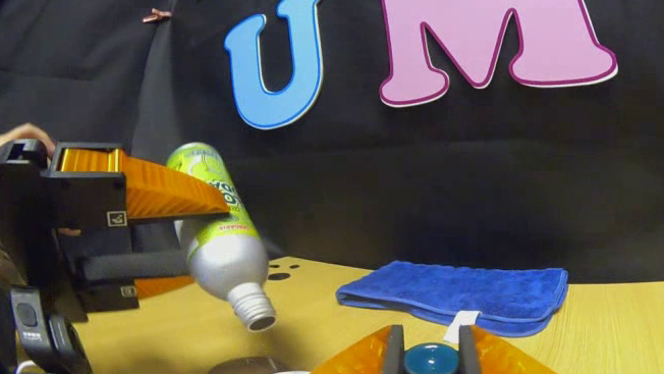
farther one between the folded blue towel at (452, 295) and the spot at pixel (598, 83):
The folded blue towel at (452, 295).
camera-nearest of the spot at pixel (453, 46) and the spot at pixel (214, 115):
The spot at pixel (453, 46).
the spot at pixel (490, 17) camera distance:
36.3 cm.
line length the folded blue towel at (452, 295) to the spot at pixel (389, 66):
41.6 cm.
